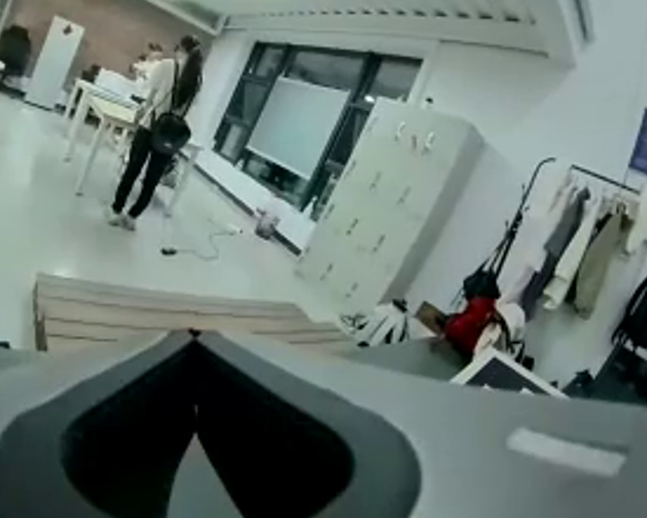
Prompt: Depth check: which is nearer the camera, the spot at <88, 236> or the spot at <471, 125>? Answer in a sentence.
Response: Of the two, the spot at <88, 236> and the spot at <471, 125>, the one nearest the camera is the spot at <88, 236>.

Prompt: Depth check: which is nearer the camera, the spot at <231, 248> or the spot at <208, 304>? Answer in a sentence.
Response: Of the two, the spot at <231, 248> and the spot at <208, 304>, the one nearest the camera is the spot at <208, 304>.

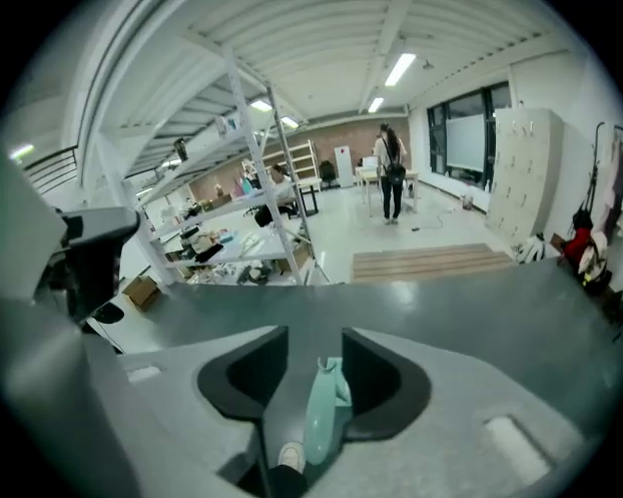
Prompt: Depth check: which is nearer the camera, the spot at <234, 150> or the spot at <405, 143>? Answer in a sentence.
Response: Of the two, the spot at <234, 150> and the spot at <405, 143>, the one nearest the camera is the spot at <234, 150>.

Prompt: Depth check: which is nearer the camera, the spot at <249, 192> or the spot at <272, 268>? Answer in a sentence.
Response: Of the two, the spot at <249, 192> and the spot at <272, 268>, the one nearest the camera is the spot at <249, 192>.

